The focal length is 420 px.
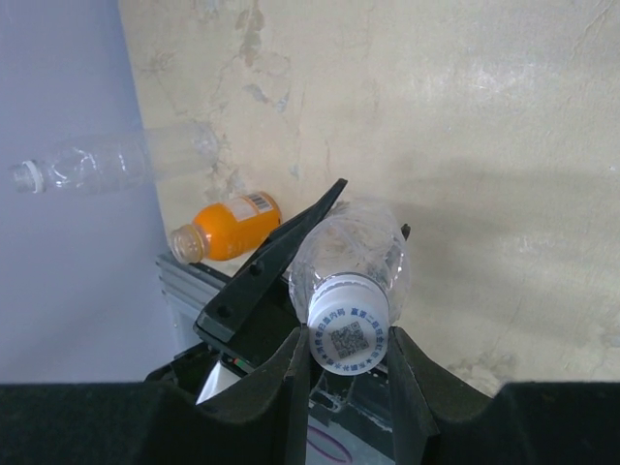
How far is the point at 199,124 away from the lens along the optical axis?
546 mm

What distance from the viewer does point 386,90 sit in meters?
0.35

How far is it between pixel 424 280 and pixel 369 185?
0.335 feet

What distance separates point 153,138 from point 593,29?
17.32 inches

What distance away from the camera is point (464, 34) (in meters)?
0.29

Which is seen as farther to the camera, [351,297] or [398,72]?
[398,72]

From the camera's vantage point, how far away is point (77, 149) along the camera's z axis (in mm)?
453

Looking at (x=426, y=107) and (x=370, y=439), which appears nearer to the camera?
(x=426, y=107)

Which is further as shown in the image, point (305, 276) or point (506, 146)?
point (506, 146)

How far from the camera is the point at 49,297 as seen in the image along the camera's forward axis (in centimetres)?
67.5

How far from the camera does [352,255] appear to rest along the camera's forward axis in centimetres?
17.9

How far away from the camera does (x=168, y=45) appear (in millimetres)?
561

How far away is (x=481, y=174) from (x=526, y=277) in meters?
0.09

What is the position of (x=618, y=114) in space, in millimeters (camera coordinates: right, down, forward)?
(186, -71, 234)

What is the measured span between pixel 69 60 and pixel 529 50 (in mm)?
606

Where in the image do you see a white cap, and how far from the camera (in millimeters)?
(350,335), 146 millimeters

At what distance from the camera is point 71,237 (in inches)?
26.58

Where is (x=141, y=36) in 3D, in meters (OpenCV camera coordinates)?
(-0.226, -0.266, 0.599)
